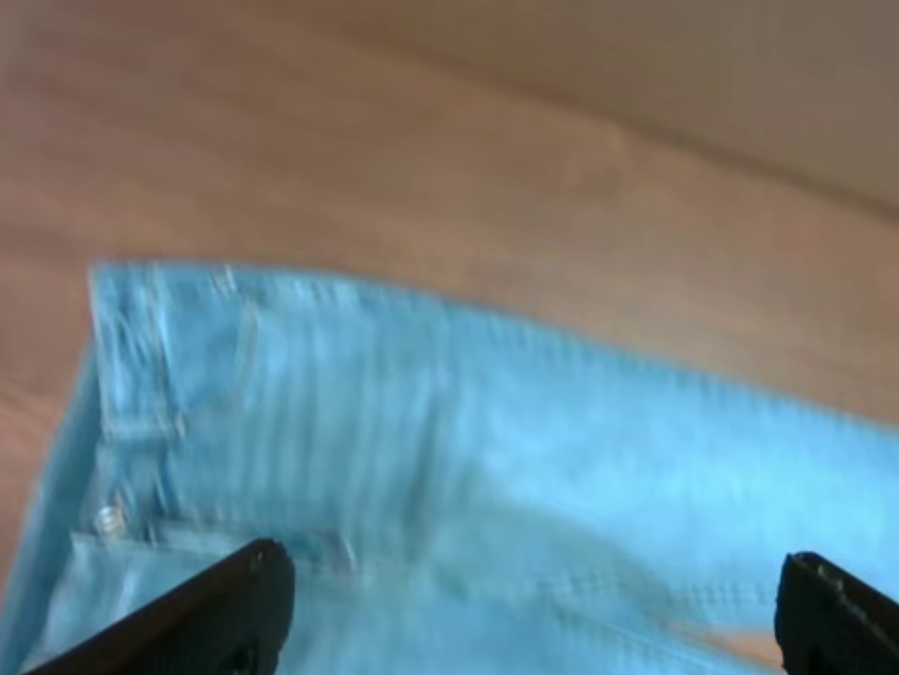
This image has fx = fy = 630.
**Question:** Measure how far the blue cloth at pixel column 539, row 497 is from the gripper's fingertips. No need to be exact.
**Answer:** 0.40 m

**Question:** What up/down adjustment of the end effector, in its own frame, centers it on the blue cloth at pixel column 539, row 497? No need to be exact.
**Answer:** down by 0.25 m

